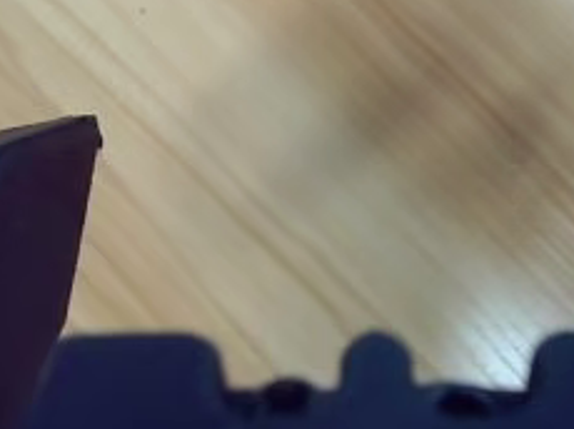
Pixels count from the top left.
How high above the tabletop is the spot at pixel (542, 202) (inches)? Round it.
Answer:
0
